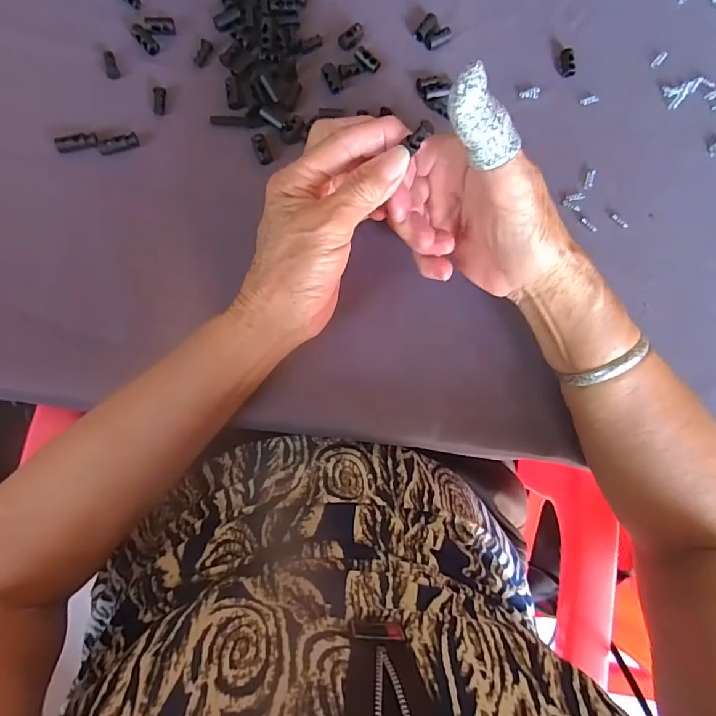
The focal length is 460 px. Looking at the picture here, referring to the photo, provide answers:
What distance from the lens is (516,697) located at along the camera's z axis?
8.11 inches

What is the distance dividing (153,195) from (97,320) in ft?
0.296

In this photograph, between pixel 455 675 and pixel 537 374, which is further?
pixel 537 374

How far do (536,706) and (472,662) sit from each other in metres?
0.031

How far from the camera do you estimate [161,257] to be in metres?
0.307

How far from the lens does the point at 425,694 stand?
0.196m

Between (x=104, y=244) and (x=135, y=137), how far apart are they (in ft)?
0.239

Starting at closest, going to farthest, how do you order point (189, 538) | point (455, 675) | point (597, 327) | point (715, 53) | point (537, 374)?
point (455, 675), point (597, 327), point (189, 538), point (537, 374), point (715, 53)

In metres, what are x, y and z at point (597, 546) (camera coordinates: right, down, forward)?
(0.186, 0.146, 0.358)

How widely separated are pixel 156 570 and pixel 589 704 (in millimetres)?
243

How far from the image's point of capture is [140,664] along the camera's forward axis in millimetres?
201

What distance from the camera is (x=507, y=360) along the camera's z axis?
0.321 meters

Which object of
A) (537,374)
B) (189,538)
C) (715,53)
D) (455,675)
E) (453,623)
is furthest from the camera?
(715,53)

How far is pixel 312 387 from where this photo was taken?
1.038 ft

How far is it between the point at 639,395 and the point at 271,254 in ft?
0.741

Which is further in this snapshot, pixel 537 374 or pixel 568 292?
pixel 537 374

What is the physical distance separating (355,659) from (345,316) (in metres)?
0.198

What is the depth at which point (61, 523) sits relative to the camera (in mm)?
237

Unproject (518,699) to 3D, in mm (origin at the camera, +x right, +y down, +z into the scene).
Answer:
(71, 152, 205)

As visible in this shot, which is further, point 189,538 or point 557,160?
point 557,160

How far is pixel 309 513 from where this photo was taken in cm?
28.5

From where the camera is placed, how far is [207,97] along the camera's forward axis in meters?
0.310

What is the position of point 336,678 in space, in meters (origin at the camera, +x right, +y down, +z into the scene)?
(-0.009, 0.135, 0.194)
